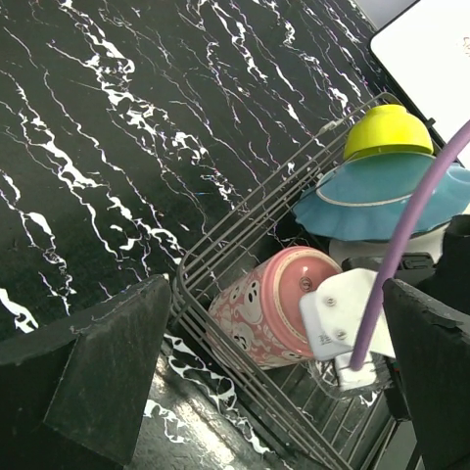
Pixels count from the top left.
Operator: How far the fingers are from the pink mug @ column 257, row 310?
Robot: I'd put it at 13.0 cm.
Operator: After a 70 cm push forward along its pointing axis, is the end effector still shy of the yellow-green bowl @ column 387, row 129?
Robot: No
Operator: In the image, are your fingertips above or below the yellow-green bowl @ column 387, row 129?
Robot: The fingertips appear below the yellow-green bowl @ column 387, row 129 in the image.
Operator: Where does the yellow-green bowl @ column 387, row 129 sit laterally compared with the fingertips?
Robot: That's 12.3 cm to the right.
